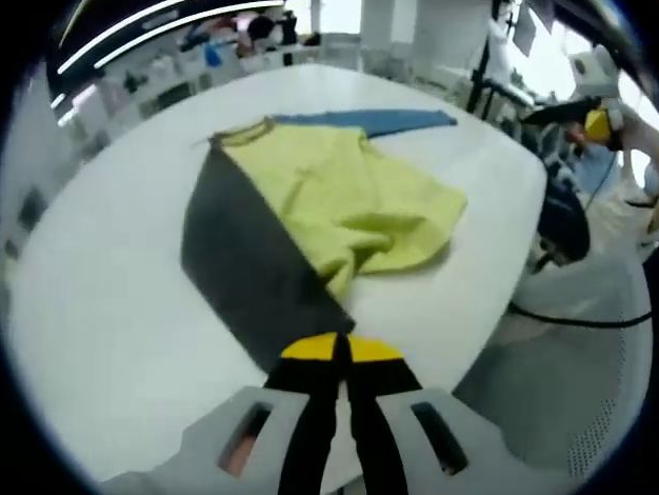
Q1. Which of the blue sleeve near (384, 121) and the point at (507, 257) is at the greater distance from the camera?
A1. The blue sleeve near (384, 121).

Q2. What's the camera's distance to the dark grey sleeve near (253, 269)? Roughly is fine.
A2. 19 centimetres.

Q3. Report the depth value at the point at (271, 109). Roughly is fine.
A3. 46 centimetres.

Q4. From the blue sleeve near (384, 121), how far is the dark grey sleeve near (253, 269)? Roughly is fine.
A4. 40 centimetres.

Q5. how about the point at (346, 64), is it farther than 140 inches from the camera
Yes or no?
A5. No.

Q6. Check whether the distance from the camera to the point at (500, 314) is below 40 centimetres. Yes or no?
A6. Yes.

